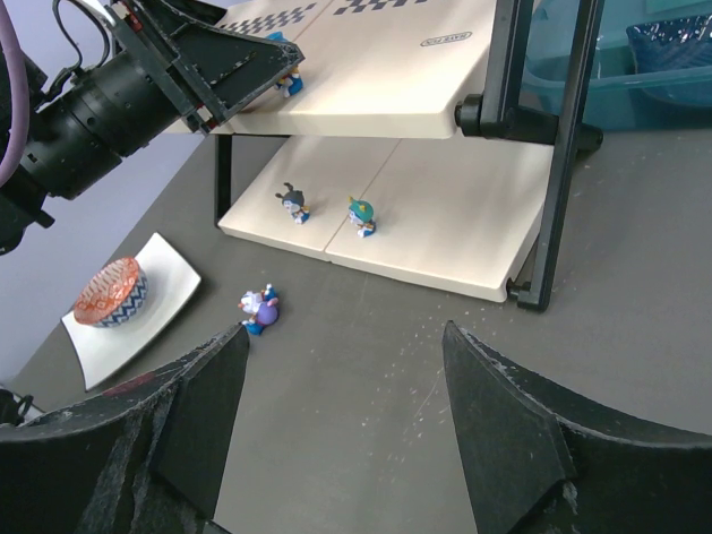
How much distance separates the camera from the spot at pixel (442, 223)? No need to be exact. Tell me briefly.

Depth: 494 millimeters.

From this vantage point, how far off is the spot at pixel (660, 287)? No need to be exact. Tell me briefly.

Depth: 381 millimeters.

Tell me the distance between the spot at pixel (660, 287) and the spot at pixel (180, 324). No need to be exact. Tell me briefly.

About 572 millimeters apart.

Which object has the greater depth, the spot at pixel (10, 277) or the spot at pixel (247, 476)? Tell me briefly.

The spot at pixel (10, 277).

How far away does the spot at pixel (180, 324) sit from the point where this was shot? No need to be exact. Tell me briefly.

Close to 626 millimeters.

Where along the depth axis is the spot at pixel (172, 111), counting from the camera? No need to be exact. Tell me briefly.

The camera is 325 millimeters from the spot at pixel (172, 111).

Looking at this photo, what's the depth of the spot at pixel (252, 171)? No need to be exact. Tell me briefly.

It's 802 millimeters away.

